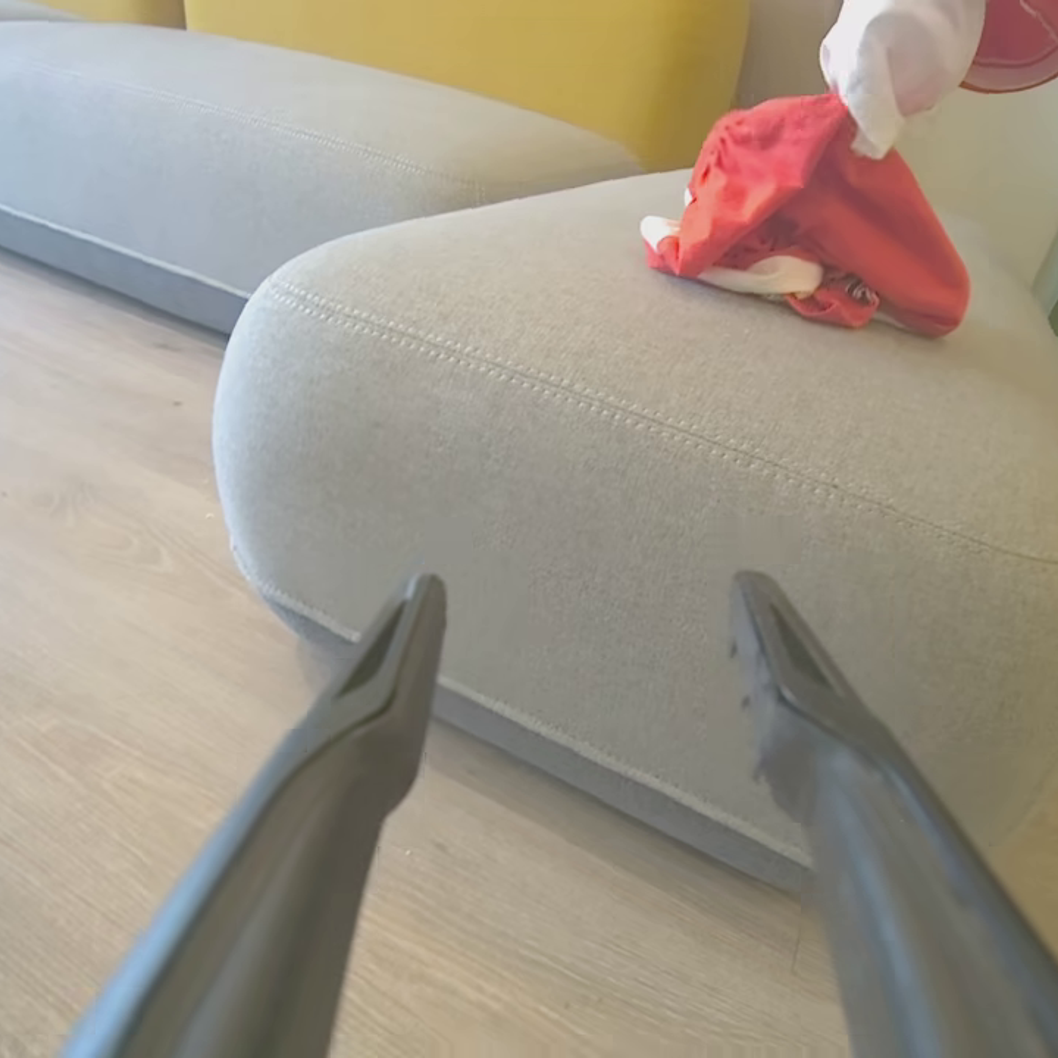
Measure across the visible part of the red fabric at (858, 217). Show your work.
Physical span ≈ 16.5 cm
Opposite edges: (695, 166), (954, 248)
Apparent span = √((954 − 695)² + (248 − 166)²) = 272 px
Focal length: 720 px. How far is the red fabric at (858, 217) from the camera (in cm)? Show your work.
Depth = focal length × physical span / apparent span = 720 × 16.5 / 272 = 43.7 cm
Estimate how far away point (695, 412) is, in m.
0.37
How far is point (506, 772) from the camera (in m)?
0.57
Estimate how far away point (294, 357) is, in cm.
43.3
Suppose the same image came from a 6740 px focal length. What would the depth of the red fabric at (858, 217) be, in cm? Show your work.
Depth = focal length × physical span / apparent span = 6740 × 16.5 / 272 = 408.9 cm
